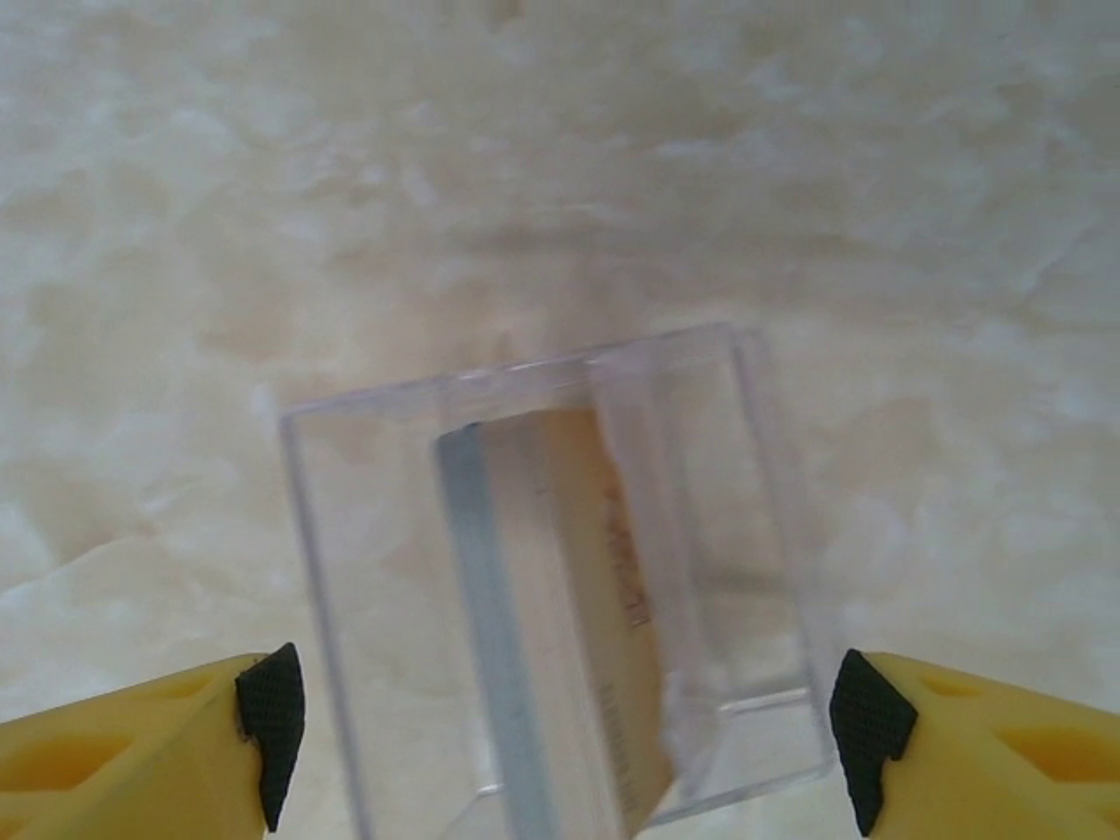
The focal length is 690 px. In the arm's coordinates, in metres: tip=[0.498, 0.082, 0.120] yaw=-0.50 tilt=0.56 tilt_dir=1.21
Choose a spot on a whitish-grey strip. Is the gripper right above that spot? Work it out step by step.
Whitish-grey strip: pixel (499, 646)
Where the gripper would land: (581, 630)
Offset right in the image ≈ -0.016 m
Offset up in the image ≈ -0.003 m
Image right, in the arm's axes = (cos(yaw), sin(yaw)) = (cos(-0.50), sin(-0.50)) = (0.878, -0.479)
Image up, in the arm's axes = (-sin(yaw), cos(yaw)) = (0.479, 0.878)
Move = offset right * image right + offset up * image up = -0.016 * (0.878, -0.479) + (-0.003) * (0.479, 0.878) = (-0.015, 0.005) m
Goal = tip + move = (0.498, 0.082) + (-0.015, 0.005) = (0.483, 0.087) m
Length of the move = sqrt((-0.015)^2 + 0.005^2) = 0.016 m
Lined up (within 0.02 m)? 0.016 < 0.02, so yes
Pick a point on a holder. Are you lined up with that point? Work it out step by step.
Holder: pixel (702, 527)
Where the gripper would land: (581, 630)
Offset right in the image ≈ 0.031 m
Offset up in the image ≈ 0.017 m
Image right, in the arm's axes = (cos(yaw), sin(yaw)) = (cos(-0.50), sin(-0.50)) = (0.878, -0.479)
Image up, in the arm's axes = (-sin(yaw), cos(yaw)) = (0.479, 0.878)
Move = offset right * image right + offset up * image up = 0.031 * (0.878, -0.479) + 0.017 * (0.479, 0.878) = (0.035, 0.000) m
Goal = tip + move = (0.498, 0.082) + (0.035, 0.000) = (0.533, 0.082) m
Length of the move = sqrt(0.035^2 + 0.000^2) = 0.035 m
Lined up (within 0.02 m)? 0.035 >= 0.02, so no
